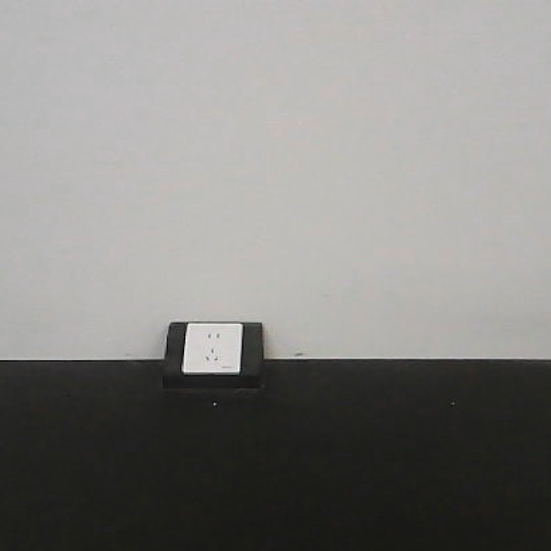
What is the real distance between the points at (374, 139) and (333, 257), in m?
0.185
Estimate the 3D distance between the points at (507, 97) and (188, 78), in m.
0.440
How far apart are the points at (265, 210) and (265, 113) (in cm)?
13.7
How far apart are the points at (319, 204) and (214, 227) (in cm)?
15.9
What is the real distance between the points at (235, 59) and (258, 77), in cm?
3.7
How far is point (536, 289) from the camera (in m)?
1.036
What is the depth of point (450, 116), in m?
0.921
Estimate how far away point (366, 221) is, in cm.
98.4
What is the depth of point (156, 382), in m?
1.011
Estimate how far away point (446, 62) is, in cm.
89.2
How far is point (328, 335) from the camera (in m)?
1.057
